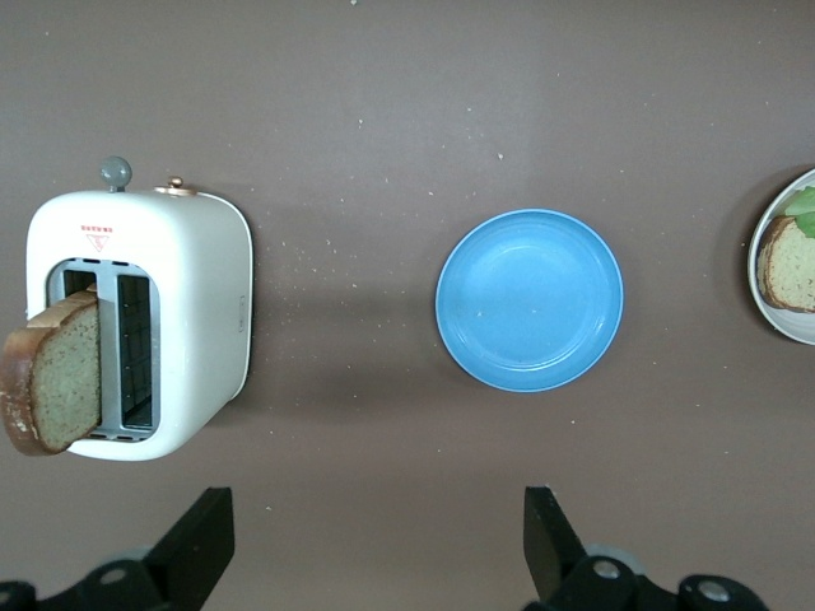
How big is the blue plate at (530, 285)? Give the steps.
Actual size ≈ 19.9 cm
Edges: (462, 367), (597, 233)
Apparent size = √((597 - 462)² + (367 - 233)²) = 190 px
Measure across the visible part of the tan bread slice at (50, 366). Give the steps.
Actual size ≈ 10.4 cm
Edges: (50, 307), (50, 453)
Apparent size = 453 - 307 = 146 px
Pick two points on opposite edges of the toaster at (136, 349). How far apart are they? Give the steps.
Actual size ≈ 21.8 cm
Edges: (134, 460), (141, 193)
Apparent size = √((141 - 134)² + (460 - 193)²) = 267 px
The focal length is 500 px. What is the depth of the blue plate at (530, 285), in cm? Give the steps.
Depth = focal length · actual size / apparent size = 500 · 19.9 / 190 = 52.4 cm
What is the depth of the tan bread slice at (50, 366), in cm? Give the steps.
Depth = focal length · actual size / apparent size = 500 · 10.4 / 146 = 35.6 cm
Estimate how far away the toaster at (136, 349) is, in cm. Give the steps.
Depth = focal length · actual size / apparent size = 500 · 21.8 / 267 = 40.8 cm
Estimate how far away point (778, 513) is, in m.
0.605
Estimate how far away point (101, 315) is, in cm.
38.7
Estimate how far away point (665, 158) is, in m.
0.517
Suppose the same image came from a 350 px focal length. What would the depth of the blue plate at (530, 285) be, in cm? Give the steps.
Depth = focal length · actual size / apparent size = 350 · 19.9 / 190 = 36.7 cm
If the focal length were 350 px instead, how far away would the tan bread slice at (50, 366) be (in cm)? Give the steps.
Depth = focal length · actual size / apparent size = 350 · 10.4 / 146 = 24.9 cm
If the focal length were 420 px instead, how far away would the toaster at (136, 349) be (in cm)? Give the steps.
Depth = focal length · actual size / apparent size = 420 · 21.8 / 267 = 34.3 cm
